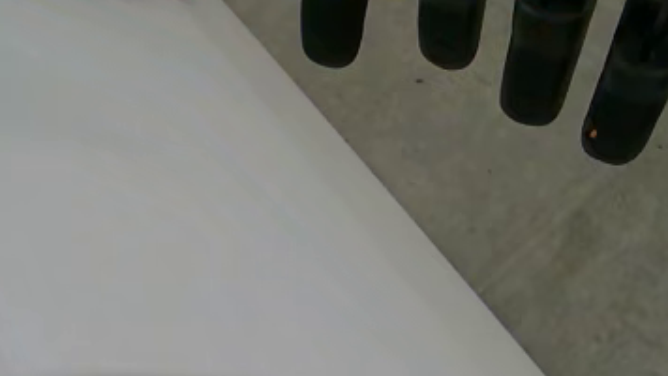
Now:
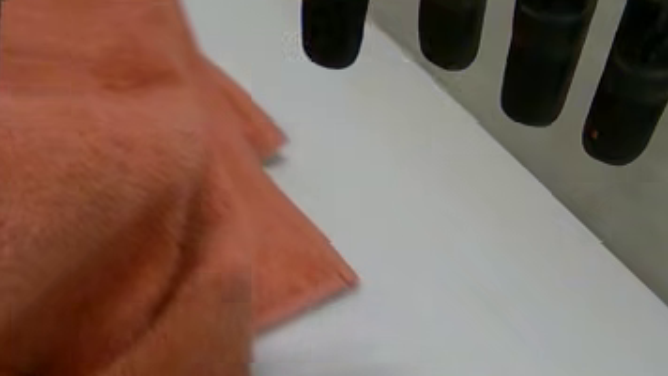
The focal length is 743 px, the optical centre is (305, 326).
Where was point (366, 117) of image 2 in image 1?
[324, 191]
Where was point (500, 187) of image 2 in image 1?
[435, 275]
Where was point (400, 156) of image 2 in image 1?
[353, 230]
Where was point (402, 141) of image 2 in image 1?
[354, 218]
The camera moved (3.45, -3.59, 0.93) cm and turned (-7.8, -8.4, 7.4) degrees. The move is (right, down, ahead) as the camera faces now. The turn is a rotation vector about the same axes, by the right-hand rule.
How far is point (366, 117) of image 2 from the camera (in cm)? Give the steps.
Same point in image 1: (324, 191)
Lens distortion: small
With the camera's turn undone = (324, 191) rotated by (7.8, 8.4, -7.4) degrees = (411, 72)
Disparity in x = 411 - 366 = 45 px
Pixels from centre = 411 - 305 = 106 px
Depth = (focal length · move right - pixels from centre · move ahead) / disparity = (743 · 3.45 - 106 · 0.93) / 45 = (2563.35 - 98.58) / 45 = 2464.77 / 45 = 54.8 cm
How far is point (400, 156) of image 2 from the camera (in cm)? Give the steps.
Same point in image 1: (353, 230)
Lens distortion: small
With the camera's turn undone = (353, 230) rotated by (7.8, 8.4, -7.4) degrees = (447, 109)
Disparity in x = 447 - 400 = 47 px
Pixels from centre = 447 - 305 = 142 px
Depth = (focal length · move right - pixels from centre · move ahead) / disparity = (743 · 3.45 - 142 · 0.93) / 47 = (2563.35 - 132.06) / 47 = 2431.29 / 47 = 51.7 cm
